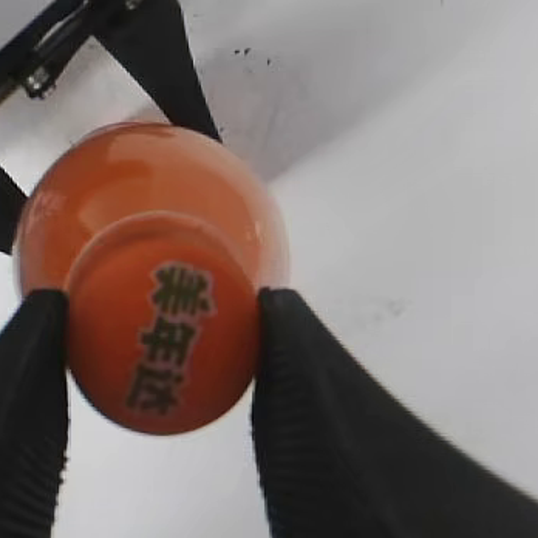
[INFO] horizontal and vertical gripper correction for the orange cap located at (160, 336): 0.001 metres left, 0.009 metres up
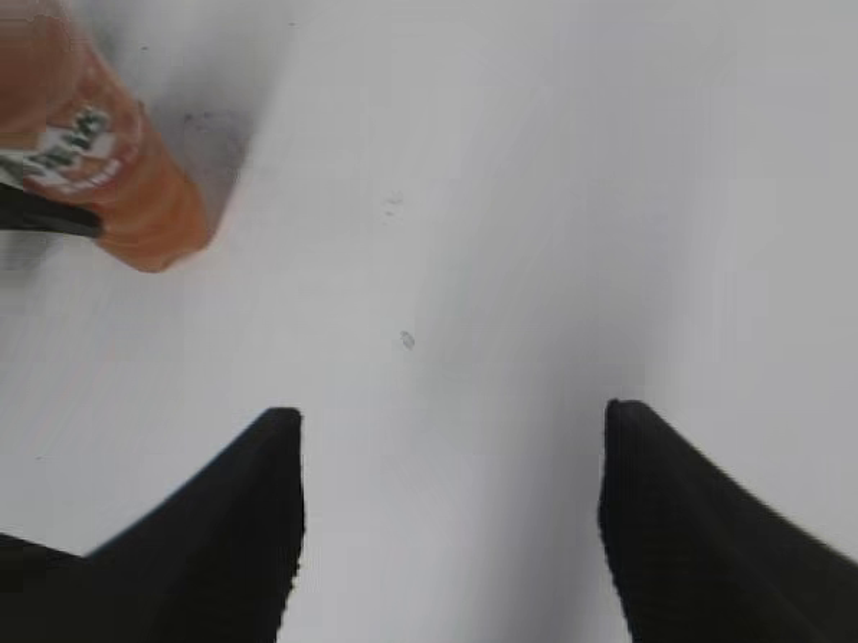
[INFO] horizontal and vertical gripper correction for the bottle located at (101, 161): 0.143 metres left, 0.009 metres up
